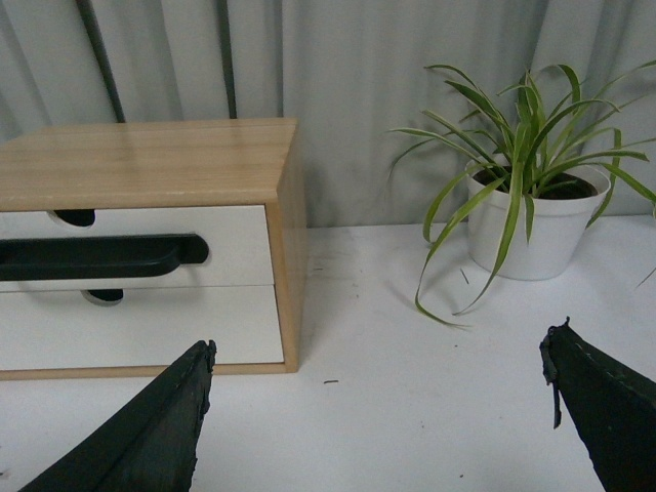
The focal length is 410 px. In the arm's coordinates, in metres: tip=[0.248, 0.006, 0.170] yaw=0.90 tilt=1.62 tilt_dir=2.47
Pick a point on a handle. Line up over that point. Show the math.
Handle: pixel (103, 257)
Where the gripper would land: below the image
Offset right in the image: about -0.193 m
Offset up in the image: about 0.208 m
Image right, in the arm's axes = (cos(yaw), sin(yaw)) = (cos(0.90), sin(0.90)) = (0.622, 0.783)
Image up, in the arm's axes = (-sin(yaw), cos(yaw)) = (-0.783, 0.622)
Move = offset right * image right + offset up * image up = -0.193 * (0.622, 0.783) + 0.208 * (-0.783, 0.622) = (-0.283, -0.022) m
New position = tip + move = (0.248, 0.006) + (-0.283, -0.022) = (-0.035, -0.016) m
Distance to move = sqrt((-0.283)^2 + (-0.022)^2) = 0.284 m
Already lined up (within 0.02 m)? 0.284 >= 0.02, so no
